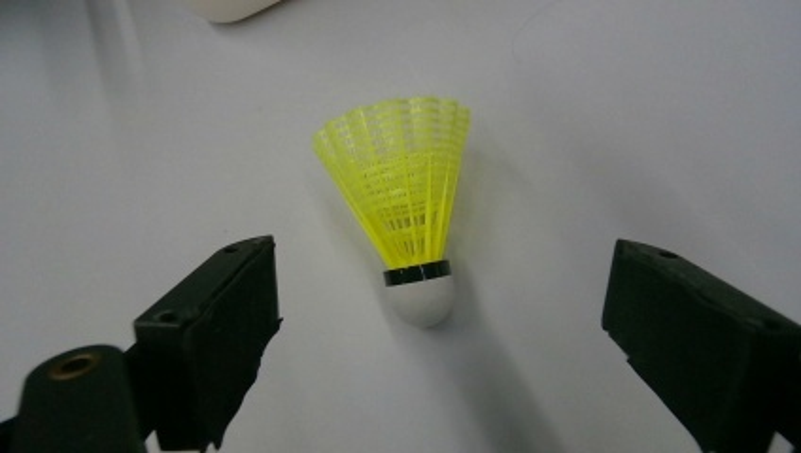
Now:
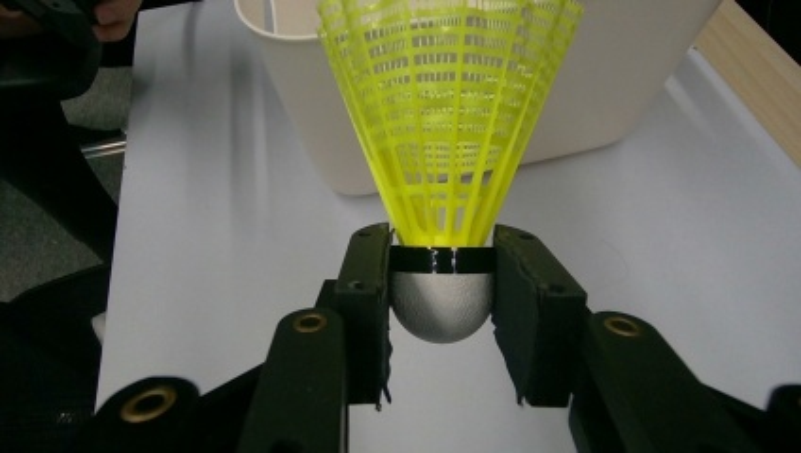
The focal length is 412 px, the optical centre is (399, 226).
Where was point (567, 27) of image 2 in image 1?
moved
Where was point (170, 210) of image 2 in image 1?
[36, 108]
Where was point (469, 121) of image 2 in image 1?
moved
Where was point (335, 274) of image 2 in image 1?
[231, 109]
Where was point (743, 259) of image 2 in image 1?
out of view
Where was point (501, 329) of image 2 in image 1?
on the gripper
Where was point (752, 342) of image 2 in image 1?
[735, 22]
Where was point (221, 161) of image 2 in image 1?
[85, 43]
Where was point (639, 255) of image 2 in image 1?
out of view
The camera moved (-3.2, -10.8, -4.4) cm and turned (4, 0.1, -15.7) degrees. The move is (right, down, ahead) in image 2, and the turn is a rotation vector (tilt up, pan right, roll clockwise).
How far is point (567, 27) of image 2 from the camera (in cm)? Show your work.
In image 1: it moved, so can't triangulate
Estimated depth ≈ 8.4 cm
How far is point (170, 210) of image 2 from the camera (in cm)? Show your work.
In image 1: (36, 108)
Lens distortion: small
Corrected for the turn = (36, 108) rotated by (-4, -0.1, 15.7) degrees = (84, 47)
Shift in y = 47 − 210 = -163 px
Pixels from centre = 47 − 226 = -179 px
Depth = (focal length × move down − pixels from centre × move ahead) ÷ shift = (412 × (-10.8) − (-179) × (-4.4)) ÷ (-163) = (-4449.6 − 787.6) ÷ (-163) = -5237.2 ÷ (-163) = 32.1 cm
